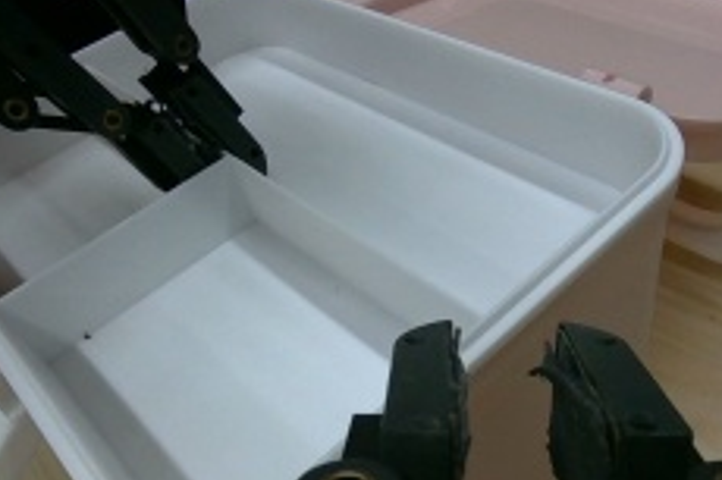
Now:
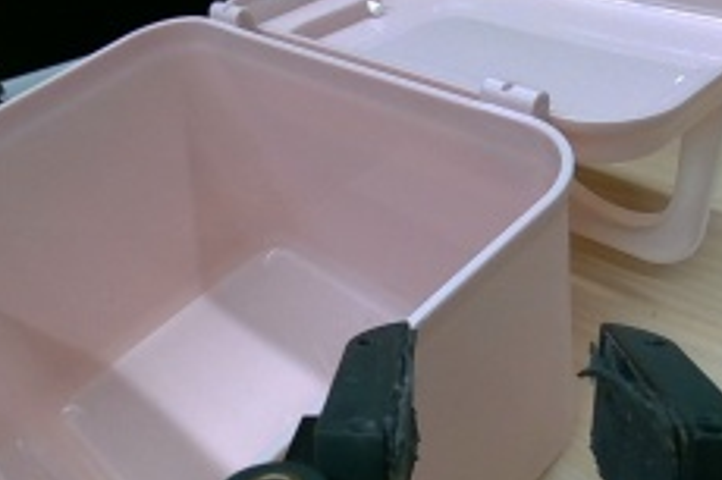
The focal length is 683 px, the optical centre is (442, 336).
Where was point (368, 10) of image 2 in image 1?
out of view
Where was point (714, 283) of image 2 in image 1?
out of view
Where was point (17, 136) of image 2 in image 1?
hidden
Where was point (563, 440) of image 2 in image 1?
hidden
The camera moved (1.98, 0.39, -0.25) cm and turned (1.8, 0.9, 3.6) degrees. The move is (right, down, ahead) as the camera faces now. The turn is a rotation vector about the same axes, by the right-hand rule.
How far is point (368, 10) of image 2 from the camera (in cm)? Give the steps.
Same point in image 1: out of view, so can't triangulate
Depth ≈ 33.2 cm
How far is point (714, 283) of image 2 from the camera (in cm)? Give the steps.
Same point in image 1: out of view, so can't triangulate
Depth ≈ 30.2 cm
